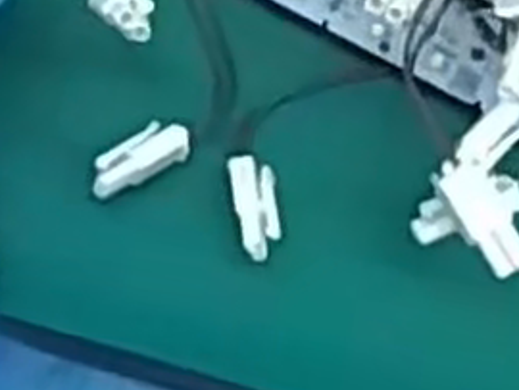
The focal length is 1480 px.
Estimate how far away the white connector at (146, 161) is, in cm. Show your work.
Edges: (91, 185), (189, 131)
Physical size ≈ 2.8 cm
Size in pixels = √((189 - 91)² + (185 - 131)²) = 112 px
Depth = focal length × physical size / size in pixels = 1480 × 2.8 / 112 = 37.0 cm
